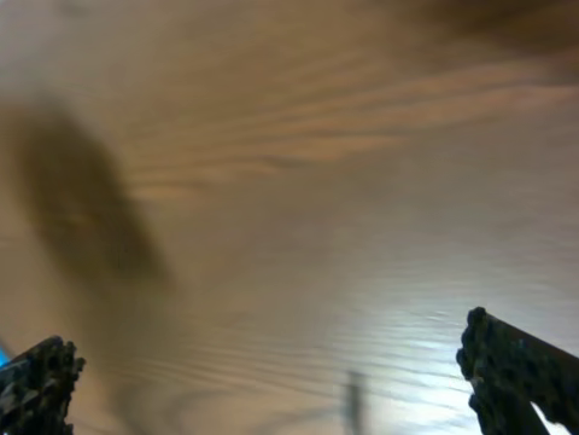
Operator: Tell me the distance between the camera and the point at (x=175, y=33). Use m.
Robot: 0.345 metres
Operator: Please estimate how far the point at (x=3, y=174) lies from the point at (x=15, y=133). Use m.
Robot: 0.071 metres
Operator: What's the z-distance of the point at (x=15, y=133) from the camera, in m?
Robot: 0.499 metres
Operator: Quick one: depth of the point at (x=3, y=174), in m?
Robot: 0.526 metres
